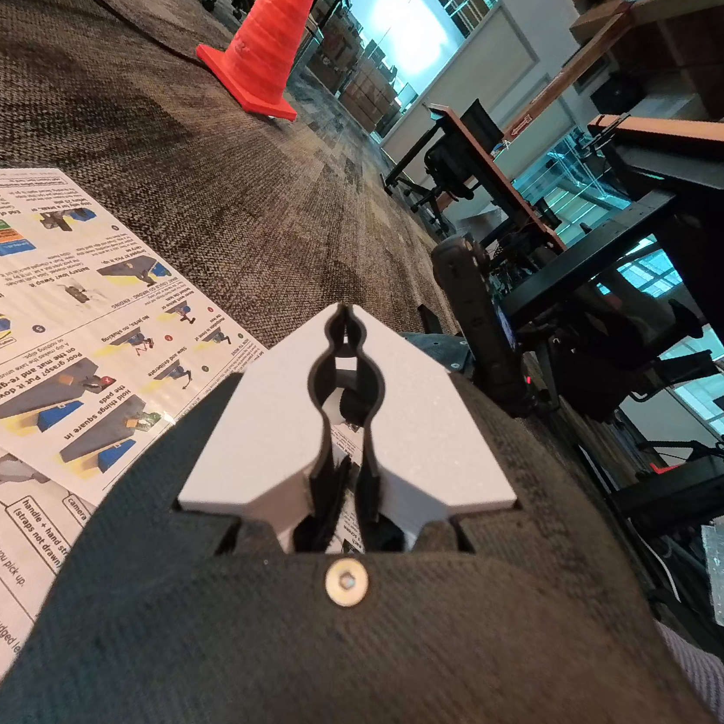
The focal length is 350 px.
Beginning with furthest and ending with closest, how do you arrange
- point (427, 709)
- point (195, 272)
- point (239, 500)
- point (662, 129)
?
point (662, 129), point (195, 272), point (239, 500), point (427, 709)

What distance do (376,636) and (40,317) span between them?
39.0 cm

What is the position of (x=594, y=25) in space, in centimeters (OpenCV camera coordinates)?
(294.3, -430.7, 432.2)

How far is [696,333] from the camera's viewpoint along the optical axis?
50.97 inches

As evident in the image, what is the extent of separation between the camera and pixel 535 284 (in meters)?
0.828

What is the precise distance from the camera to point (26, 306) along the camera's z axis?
296 mm

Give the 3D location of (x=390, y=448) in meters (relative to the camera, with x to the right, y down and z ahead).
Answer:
(0.006, 0.018, 0.076)

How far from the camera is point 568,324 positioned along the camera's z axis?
149.4cm

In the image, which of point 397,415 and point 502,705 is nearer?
point 502,705

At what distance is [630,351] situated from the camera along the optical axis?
1413 mm

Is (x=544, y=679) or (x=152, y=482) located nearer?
(x=544, y=679)

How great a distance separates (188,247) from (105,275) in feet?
0.508

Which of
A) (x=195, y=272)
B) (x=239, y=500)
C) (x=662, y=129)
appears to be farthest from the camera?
(x=662, y=129)

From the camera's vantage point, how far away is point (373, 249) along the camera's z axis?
1269 mm

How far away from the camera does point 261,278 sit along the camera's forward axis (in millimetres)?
601

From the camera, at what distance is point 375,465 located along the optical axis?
7.2 centimetres

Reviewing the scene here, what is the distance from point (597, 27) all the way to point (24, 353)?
6.742m

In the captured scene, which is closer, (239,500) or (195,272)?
(239,500)

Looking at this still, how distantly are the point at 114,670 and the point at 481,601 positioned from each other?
47 millimetres

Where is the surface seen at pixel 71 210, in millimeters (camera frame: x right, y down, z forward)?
(-342, -180, 389)

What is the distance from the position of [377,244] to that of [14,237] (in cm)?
116.4

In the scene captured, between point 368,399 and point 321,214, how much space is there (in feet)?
3.591

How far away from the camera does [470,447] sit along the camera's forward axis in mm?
77
